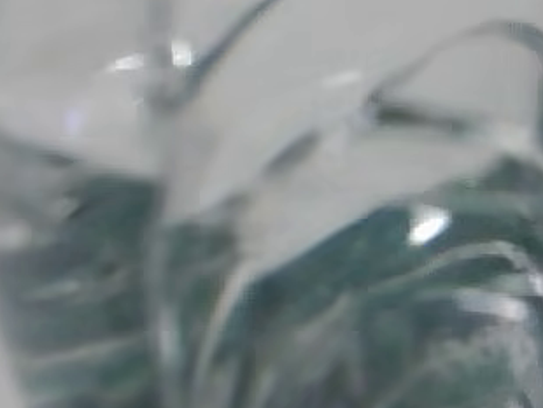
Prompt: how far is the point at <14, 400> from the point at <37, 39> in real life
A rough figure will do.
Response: 15 cm

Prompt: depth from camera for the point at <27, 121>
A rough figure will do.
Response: 32 cm

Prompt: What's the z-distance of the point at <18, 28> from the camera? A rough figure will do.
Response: 32 cm

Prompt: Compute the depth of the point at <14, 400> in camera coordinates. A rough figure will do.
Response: 37 cm

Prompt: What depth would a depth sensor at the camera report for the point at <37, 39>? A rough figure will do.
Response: 32 cm

